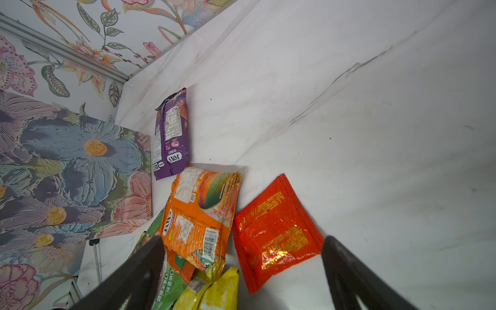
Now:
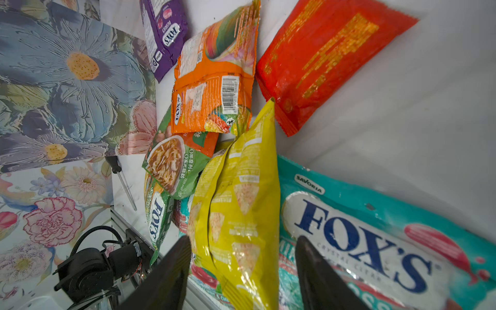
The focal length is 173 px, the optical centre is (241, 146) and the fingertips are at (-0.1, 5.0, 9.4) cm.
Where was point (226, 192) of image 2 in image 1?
out of view
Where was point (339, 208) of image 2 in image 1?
out of view
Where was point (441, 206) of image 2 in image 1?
out of view
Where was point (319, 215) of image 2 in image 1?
out of view
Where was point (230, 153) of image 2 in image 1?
[202, 302]
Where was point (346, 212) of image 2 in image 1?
out of view
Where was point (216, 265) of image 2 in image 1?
out of view
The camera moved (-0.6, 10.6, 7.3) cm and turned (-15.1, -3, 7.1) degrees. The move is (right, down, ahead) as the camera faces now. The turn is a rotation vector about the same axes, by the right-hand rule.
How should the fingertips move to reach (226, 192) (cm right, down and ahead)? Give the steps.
Same point in image 1: out of view, so can't triangulate
Estimated depth ≈ 13.3 cm
Right of the camera ≈ -1.1 cm
Down from the camera ≈ 3.3 cm
From the fingertips = (right, down, depth) - fingertips = (-1.1, 3.3, 13.3) - (-0.1, 5.0, 9.4) = (-1.0, -1.7, 3.9) cm
Would the fingertips close on that exact spot? no
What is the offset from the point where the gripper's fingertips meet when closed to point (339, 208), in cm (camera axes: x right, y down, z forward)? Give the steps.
Same point in image 1: out of view, so can't triangulate
Estimated depth ≈ 12.5 cm
Right of the camera ≈ 7.1 cm
Down from the camera ≈ 4.2 cm
From the fingertips = (right, down, depth) - fingertips = (7.1, 4.2, 12.5) - (-0.1, 5.0, 9.4) = (7.2, -0.8, 3.1) cm
Would the fingertips close on that exact spot? no
